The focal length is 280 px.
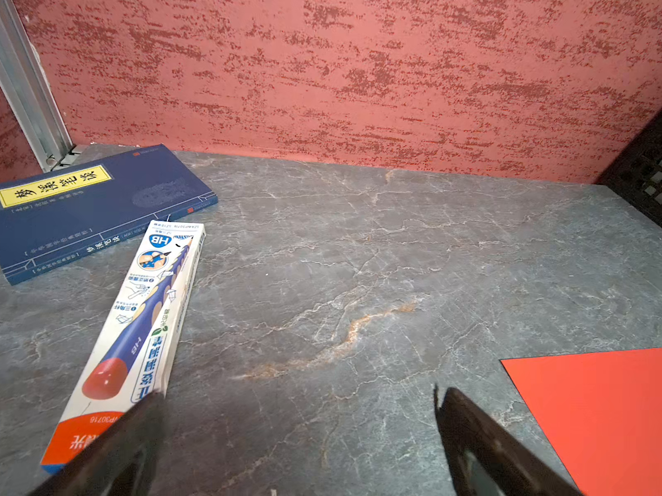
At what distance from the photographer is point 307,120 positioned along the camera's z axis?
0.412 meters

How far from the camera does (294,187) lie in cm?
36.6

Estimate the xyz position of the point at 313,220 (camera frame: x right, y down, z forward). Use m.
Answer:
(-0.022, -0.030, 0.325)

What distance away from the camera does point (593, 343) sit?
0.287 metres

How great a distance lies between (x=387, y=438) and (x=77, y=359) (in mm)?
211

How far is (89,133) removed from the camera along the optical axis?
36.2 cm

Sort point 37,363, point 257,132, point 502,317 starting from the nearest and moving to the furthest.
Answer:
1. point 37,363
2. point 502,317
3. point 257,132

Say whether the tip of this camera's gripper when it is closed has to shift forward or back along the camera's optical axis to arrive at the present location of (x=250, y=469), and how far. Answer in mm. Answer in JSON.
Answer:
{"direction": "forward", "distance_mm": 61}

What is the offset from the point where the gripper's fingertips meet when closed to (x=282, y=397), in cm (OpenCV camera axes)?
(-2.3, 4.4, 9.1)

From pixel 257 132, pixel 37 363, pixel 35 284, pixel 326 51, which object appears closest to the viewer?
pixel 37 363

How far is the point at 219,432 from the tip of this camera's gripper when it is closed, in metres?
0.106

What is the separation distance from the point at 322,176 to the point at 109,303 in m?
0.291

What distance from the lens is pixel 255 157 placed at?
15.64 inches

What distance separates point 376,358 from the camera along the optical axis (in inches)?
8.78

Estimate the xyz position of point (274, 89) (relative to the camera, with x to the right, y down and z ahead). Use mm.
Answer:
(-79, -204, 375)

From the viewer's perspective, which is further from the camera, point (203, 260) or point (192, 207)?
point (192, 207)

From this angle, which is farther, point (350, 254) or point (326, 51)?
point (326, 51)

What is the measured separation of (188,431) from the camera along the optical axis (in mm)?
160

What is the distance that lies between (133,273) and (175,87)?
0.266 metres

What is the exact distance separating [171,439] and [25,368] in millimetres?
107

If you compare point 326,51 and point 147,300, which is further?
point 326,51

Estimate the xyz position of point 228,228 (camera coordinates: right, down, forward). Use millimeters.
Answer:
(-110, -19, 286)

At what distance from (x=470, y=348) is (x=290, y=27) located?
1.248 ft

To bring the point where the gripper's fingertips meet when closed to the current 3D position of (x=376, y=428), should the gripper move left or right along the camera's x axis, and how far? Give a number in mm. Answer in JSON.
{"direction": "right", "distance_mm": 39}

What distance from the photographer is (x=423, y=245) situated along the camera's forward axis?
0.336 metres

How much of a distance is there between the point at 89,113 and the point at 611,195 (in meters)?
0.853

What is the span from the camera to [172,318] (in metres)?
0.190
